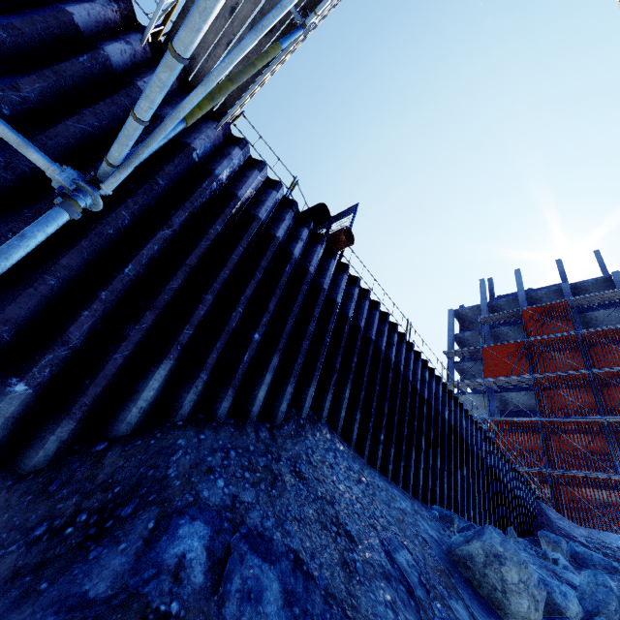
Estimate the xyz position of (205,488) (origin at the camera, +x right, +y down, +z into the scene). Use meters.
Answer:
(-1.02, 1.76, 3.05)

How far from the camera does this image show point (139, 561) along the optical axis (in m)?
2.25

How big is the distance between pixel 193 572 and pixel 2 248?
2.42 meters

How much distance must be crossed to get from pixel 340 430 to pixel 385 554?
244 cm

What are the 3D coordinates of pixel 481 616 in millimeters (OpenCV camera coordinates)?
(2139, 3813, 3855)

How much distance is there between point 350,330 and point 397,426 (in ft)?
9.23

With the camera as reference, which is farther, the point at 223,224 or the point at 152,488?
the point at 223,224

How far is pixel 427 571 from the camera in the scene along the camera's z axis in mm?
3893

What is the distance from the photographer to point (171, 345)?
13.1 feet

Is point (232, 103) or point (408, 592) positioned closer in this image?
point (408, 592)

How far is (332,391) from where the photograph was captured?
6129mm

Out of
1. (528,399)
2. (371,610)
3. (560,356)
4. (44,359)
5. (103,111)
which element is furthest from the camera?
(528,399)

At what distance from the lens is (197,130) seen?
17.2 ft

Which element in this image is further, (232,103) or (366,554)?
(232,103)

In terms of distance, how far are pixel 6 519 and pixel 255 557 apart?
197cm

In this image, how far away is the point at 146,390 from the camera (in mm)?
3629

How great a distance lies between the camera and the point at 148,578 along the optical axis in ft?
6.96

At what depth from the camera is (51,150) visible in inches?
139

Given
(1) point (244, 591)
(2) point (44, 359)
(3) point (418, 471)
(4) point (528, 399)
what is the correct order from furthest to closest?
1. (4) point (528, 399)
2. (3) point (418, 471)
3. (2) point (44, 359)
4. (1) point (244, 591)

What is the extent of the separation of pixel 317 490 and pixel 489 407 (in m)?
31.9

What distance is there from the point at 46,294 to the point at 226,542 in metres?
2.96

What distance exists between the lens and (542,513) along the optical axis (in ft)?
49.7

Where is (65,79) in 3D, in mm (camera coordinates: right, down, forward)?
(-3001, -2822, 3803)
